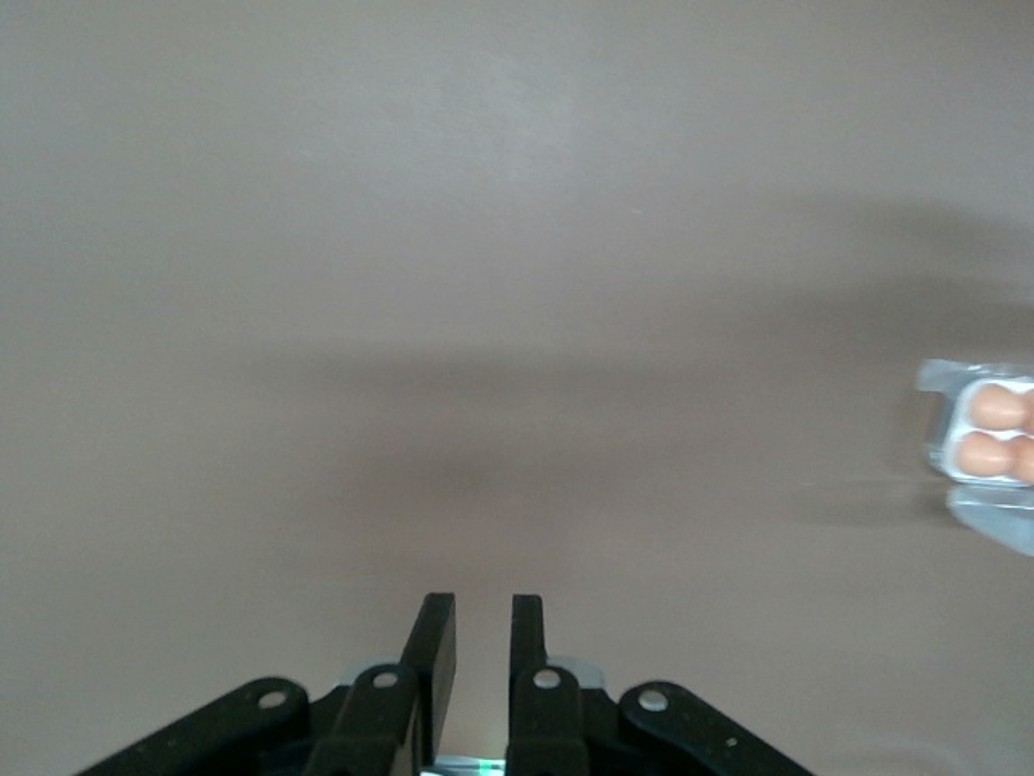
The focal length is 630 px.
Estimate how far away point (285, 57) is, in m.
0.491
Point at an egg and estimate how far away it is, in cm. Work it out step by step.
Location: (996, 408)
Endpoints: (994, 428), (1002, 387)
Span in the image = sqrt((1002 - 994)**2 + (428 - 387)**2) = 42 px
True span ~ 3.7 cm
Depth = focal length * true span / span in the image = 630 * 3.7 / 42 = 55.5 cm
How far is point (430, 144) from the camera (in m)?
0.513
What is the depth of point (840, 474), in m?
0.607
